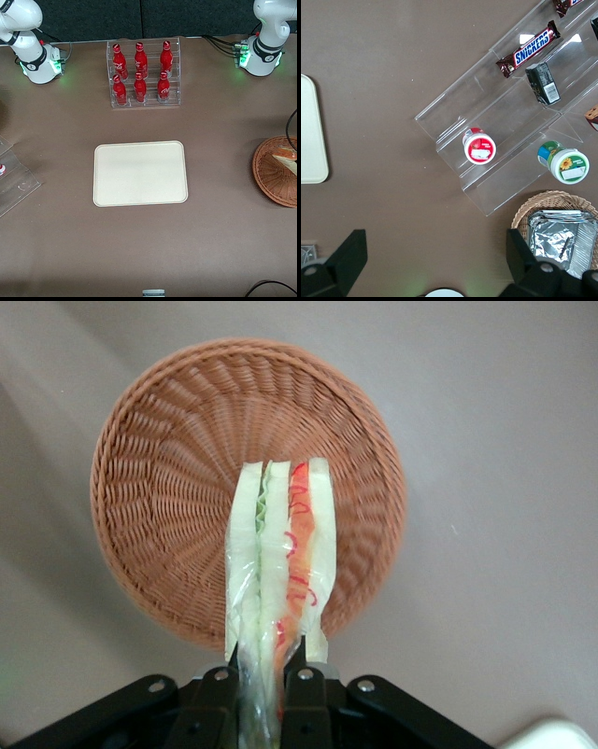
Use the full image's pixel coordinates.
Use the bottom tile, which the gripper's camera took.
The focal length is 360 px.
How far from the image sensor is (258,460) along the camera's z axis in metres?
0.363

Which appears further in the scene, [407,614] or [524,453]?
[407,614]

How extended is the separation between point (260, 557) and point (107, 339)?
1.107 ft

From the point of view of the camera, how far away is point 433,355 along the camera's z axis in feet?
1.122

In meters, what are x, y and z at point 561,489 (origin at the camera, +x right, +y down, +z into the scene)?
(0.258, -0.041, 0.358)

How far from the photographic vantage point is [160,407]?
340 millimetres

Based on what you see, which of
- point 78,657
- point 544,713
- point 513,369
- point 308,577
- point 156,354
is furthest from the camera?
point 78,657

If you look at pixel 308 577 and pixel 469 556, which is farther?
pixel 469 556

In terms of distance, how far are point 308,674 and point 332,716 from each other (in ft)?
0.049

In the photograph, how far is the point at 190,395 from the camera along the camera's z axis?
13.48 inches

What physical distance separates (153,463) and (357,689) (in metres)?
0.335

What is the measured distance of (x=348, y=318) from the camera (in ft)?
1.119

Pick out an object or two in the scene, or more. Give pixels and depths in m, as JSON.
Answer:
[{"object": "basket", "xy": [160, 469], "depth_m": 0.372}, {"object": "sandwich", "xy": [279, 573], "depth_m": 0.154}]

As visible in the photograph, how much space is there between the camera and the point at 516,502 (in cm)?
36.4

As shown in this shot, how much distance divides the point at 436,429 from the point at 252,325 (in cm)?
20.5

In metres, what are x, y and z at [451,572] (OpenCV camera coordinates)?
(0.159, 0.045, 0.384)

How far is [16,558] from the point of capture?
42.2cm

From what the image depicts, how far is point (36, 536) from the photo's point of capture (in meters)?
0.414
